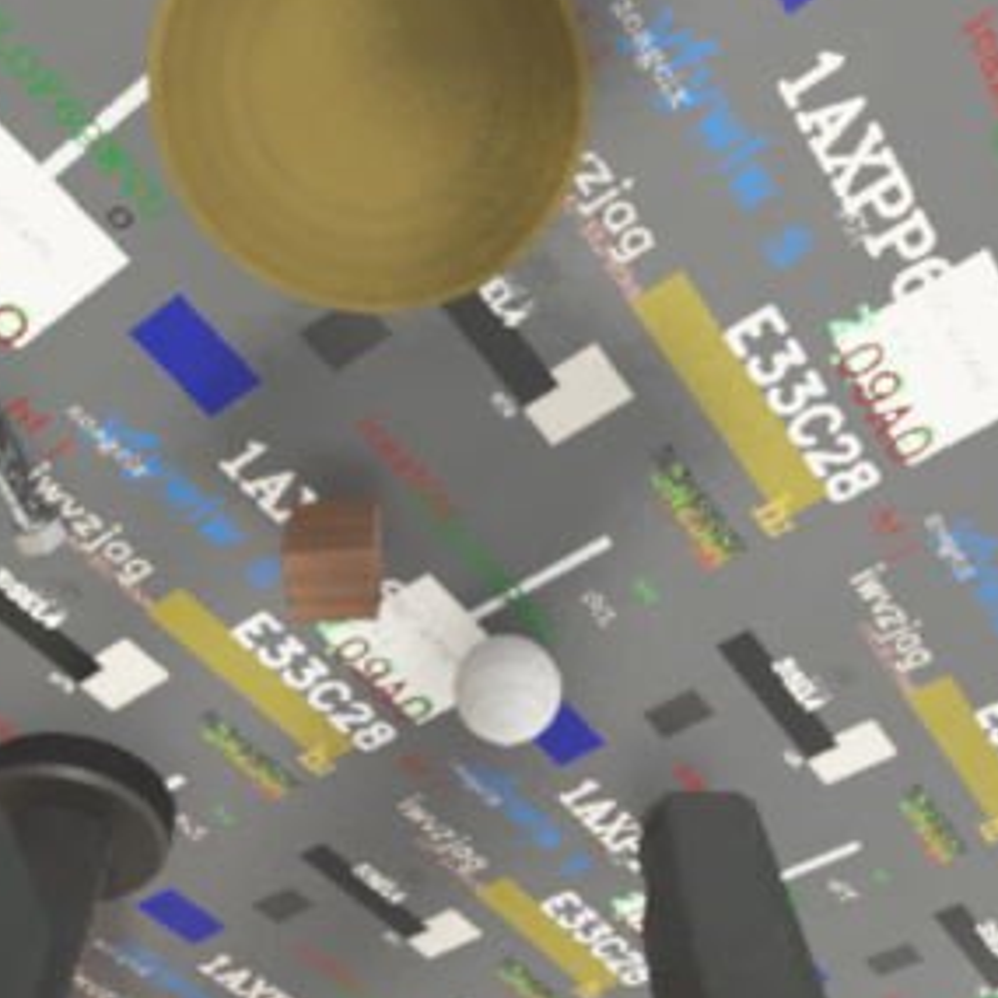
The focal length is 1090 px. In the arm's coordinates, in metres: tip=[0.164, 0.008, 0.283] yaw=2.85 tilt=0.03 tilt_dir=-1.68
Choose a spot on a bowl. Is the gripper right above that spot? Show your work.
Bowl: at (369, 85)
Where the gripper would land: (411, 106)
Error right in the picture ≈ -0.012 m
Error up in the picture ≈ 0.006 m
Picture right, in the arm's axes = (cos(yaw), sin(yaw)) = (cos(2.85), sin(2.85)) = (-0.958, 0.287)
Picture up, in the arm's axes = (-sin(yaw), cos(yaw)) = (-0.287, -0.958)
Move = error right × picture right + error up × picture up = -0.012 × (-0.958, 0.287) + 0.006 × (-0.287, -0.958) = (0.010, -0.009) m
New position = tip + move = (0.164, 0.008) + (0.010, -0.009) = (0.174, -0.001) m
Distance to move = √(0.010² + (-0.009)²) = 0.013 m
Lined up (within 0.02 m)? 0.013 < 0.02, so yes
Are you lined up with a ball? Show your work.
Ball: at (506, 688)
Where the gripper would land: (411, 106)
Error right in the picture ≈ 0.029 m
Error up in the picture ≈ -0.196 m
Picture right, in the arm's axes = (cos(yaw), sin(yaw)) = (cos(2.85), sin(2.85)) = (-0.958, 0.287)
Picture up, in the arm's axes = (-sin(yaw), cos(yaw)) = (-0.287, -0.958)
Move = error right × picture right + error up × picture up = 0.029 × (-0.958, 0.287) + (-0.196) × (-0.287, -0.958) = (0.028, 0.196) m
New position = tip + move = (0.164, 0.008) + (0.028, 0.196) = (0.192, 0.204) m
Distance to move = √(0.028² + 0.196²) = 0.198 m
Lined up (within 0.02 m)? 0.198 ≥ 0.02, so no
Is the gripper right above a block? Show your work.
Block: at (334, 562)
Where the gripper would land: (411, 106)
Error right in the picture ≈ -0.029 m
Error up in the picture ≈ -0.140 m
Picture right, in the arm's axes = (cos(yaw), sin(yaw)) = (cos(2.85), sin(2.85)) = (-0.958, 0.287)
Picture up, in the arm's axes = (-sin(yaw), cos(yaw)) = (-0.287, -0.958)
Move = error right × picture right + error up × picture up = -0.029 × (-0.958, 0.287) + (-0.140) × (-0.287, -0.958) = (0.068, 0.126) m
New position = tip + move = (0.164, 0.008) + (0.068, 0.126) = (0.232, 0.134) m
Distance to move = √(0.068² + 0.126²) = 0.143 m
Lined up (within 0.02 m)? 0.143 ≥ 0.02, so no
